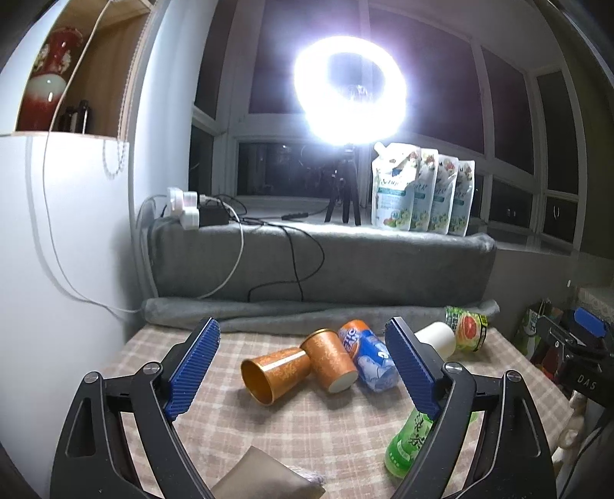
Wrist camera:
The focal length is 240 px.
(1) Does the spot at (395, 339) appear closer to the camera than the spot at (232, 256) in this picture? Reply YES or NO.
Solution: YES
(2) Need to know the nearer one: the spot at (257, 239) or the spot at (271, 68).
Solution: spot at (257, 239)
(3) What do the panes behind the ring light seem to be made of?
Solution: They seem to be made of glass.
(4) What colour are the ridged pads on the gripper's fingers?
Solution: The ridged pads are blue.
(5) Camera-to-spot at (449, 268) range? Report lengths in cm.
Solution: 46.0
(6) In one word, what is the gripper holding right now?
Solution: Nothing
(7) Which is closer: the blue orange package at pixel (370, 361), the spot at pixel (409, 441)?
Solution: spot at pixel (409, 441)
